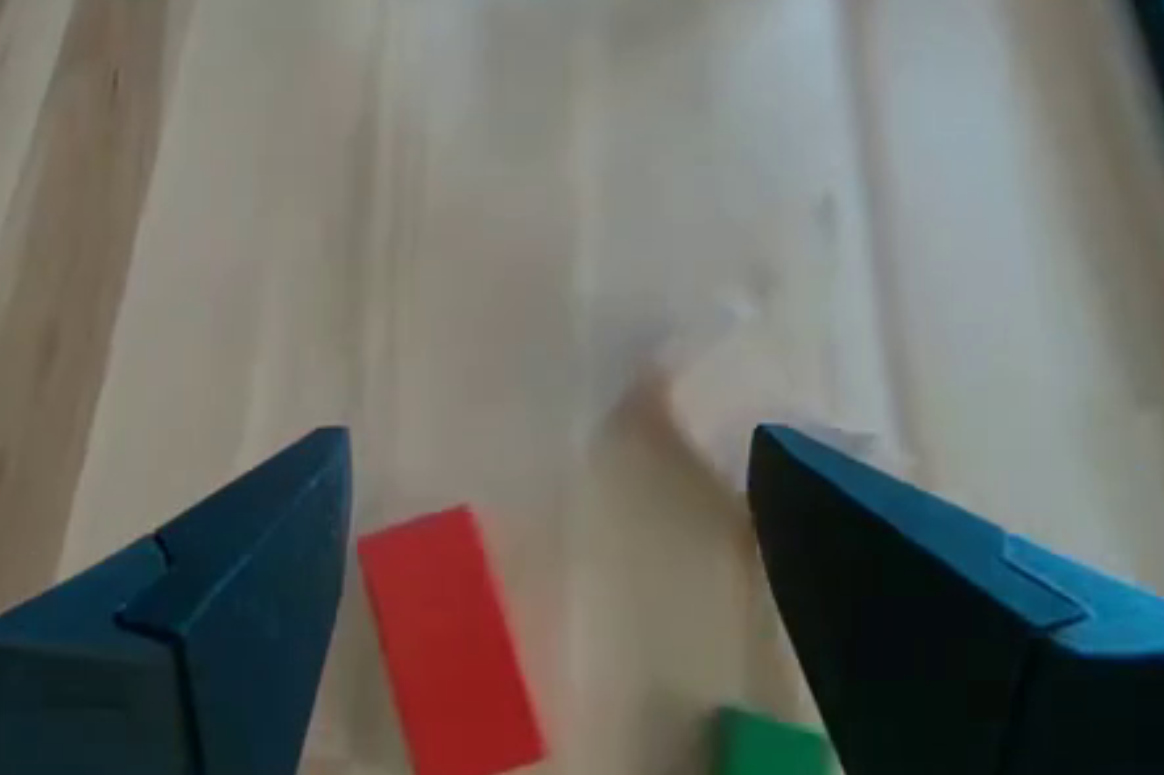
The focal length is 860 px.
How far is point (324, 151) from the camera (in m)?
0.276
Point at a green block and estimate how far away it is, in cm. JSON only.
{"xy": [768, 744], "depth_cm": 19.3}
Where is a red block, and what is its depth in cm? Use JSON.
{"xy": [447, 644], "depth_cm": 20.2}
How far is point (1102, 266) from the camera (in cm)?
25.1
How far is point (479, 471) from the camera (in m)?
0.233
